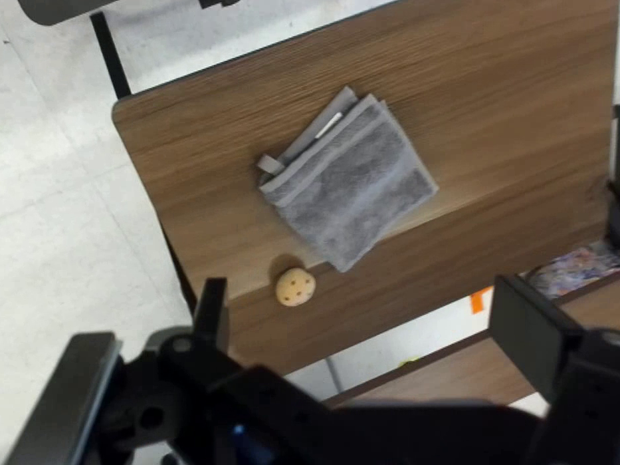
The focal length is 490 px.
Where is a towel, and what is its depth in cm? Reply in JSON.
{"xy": [353, 183], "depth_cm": 60.5}
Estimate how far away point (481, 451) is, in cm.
8.3
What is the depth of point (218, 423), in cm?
9.3
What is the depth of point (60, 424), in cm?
8.7
